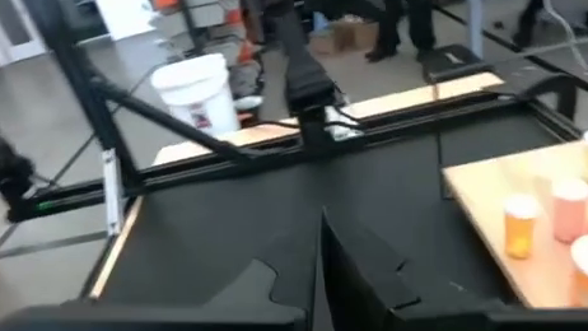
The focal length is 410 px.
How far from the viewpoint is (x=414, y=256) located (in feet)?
1.660

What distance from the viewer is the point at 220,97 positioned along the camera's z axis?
7.971 ft

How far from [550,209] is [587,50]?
9.173 feet

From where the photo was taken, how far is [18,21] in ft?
14.155

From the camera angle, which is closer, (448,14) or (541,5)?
(541,5)

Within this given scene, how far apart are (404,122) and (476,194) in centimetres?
27.0

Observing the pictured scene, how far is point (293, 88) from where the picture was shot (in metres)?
0.688

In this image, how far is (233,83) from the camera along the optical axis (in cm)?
294.4

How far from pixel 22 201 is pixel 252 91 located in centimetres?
224.2

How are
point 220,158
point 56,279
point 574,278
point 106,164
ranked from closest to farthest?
point 574,278
point 106,164
point 220,158
point 56,279

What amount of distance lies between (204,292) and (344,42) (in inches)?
128.08

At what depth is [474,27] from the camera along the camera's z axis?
2553 mm

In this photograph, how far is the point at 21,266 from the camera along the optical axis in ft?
7.107

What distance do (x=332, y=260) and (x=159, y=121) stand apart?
2.208 feet

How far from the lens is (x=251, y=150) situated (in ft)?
2.510

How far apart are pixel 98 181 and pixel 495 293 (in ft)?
2.410

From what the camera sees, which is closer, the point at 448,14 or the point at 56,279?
the point at 56,279

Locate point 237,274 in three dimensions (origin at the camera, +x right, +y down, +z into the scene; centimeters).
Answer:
(-7.6, 14.4, 54.8)

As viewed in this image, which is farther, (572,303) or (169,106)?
(169,106)

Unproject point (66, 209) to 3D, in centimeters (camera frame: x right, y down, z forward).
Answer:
(-45.2, 8.7, 79.8)

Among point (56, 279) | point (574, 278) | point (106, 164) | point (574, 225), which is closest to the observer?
point (574, 278)

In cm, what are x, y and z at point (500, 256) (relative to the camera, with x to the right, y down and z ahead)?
(20.6, 9.1, 42.2)

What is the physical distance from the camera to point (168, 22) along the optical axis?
258.8 centimetres
